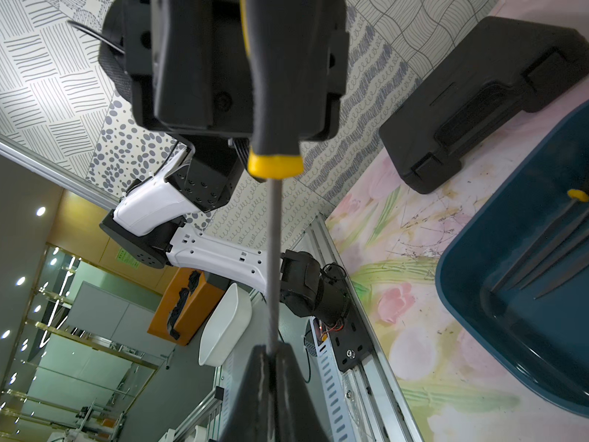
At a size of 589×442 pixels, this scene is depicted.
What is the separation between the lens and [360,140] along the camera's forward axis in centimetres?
66.3

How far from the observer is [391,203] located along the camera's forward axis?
0.52 meters

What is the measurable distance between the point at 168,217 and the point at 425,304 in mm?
368

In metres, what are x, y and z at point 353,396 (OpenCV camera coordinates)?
(0.084, 0.240, 0.380)

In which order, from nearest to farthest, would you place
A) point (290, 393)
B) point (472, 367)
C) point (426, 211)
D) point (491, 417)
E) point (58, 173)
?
point (290, 393) → point (491, 417) → point (472, 367) → point (426, 211) → point (58, 173)

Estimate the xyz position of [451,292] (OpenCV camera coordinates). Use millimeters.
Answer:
(172, 73, 295)

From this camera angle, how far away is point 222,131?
0.337ft

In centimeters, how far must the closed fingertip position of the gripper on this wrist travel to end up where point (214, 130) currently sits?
8.8

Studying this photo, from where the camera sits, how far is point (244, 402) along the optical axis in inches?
2.61

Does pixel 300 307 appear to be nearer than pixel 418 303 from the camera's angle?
No

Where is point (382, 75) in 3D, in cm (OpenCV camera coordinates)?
(20.5, -32.0, 60.5)

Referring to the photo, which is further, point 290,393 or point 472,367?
point 472,367

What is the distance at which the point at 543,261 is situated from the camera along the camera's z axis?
11.13 inches

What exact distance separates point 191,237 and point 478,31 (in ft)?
1.87

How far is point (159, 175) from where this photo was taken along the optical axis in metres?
0.27

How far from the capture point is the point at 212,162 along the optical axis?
21.9cm

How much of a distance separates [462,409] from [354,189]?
1.474ft

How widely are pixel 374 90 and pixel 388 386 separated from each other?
1.871 feet

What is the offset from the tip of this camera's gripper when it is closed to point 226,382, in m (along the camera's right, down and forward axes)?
(-0.189, 0.383, 0.606)

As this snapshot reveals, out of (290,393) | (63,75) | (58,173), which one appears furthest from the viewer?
(58,173)

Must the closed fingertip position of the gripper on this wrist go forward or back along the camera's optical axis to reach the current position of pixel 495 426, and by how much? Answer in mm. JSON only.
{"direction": "forward", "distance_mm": 162}

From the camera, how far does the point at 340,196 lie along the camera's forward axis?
28.75 inches

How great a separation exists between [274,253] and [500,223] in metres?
0.32

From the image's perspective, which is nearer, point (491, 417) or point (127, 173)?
point (491, 417)

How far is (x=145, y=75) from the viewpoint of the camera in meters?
0.10

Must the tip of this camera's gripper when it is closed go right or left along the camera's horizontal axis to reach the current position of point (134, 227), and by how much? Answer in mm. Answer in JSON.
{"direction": "left", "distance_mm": 235}

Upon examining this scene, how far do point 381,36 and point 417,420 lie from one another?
656mm
